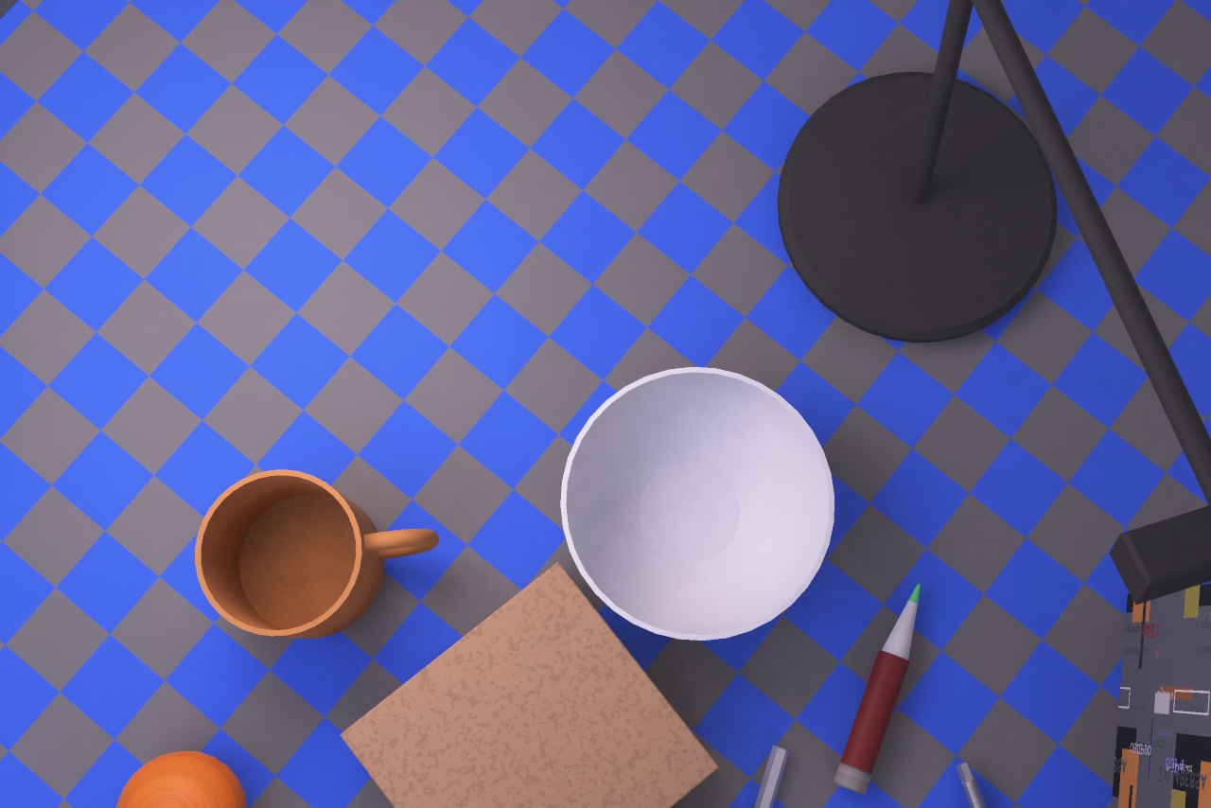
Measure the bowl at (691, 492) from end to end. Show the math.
Actual size ≈ 15.0 cm
Edge pixels: (636, 382), (758, 625)
Size in pixels = √((758 - 636)² + (625 - 382)²) = 272 px
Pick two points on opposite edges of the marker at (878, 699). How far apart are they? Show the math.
Actual size ≈ 12.3 cm
Edge pixels: (848, 788), (919, 584)
Size in pixels = √((919 - 848)² + (788 - 584)²) = 216 px
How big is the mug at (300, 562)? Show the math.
Actual size ≈ 10.8 cm
Edge pixels: (203, 518), (375, 597)
Size in pixels = √((375 - 203)² + (597 - 518)²) = 189 px
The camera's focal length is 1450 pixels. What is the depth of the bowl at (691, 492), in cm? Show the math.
Depth = focal length · actual size / size in pixels = 1450 · 15.0 / 272 = 80.0 cm
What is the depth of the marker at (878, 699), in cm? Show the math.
Depth = focal length · actual size / size in pixels = 1450 · 12.3 / 216 = 82.6 cm
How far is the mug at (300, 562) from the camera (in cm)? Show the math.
Depth = focal length · actual size / size in pixels = 1450 · 10.8 / 189 = 82.9 cm
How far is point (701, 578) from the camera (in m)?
0.84
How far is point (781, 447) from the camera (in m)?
0.83
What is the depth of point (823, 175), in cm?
87.3
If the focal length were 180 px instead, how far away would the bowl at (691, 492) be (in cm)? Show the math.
Depth = focal length · actual size / size in pixels = 180 · 15.0 / 272 = 9.9 cm
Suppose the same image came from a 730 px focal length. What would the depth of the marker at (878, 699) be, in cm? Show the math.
Depth = focal length · actual size / size in pixels = 730 · 12.3 / 216 = 41.6 cm
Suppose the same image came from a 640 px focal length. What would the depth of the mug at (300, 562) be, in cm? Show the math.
Depth = focal length · actual size / size in pixels = 640 · 10.8 / 189 = 36.6 cm
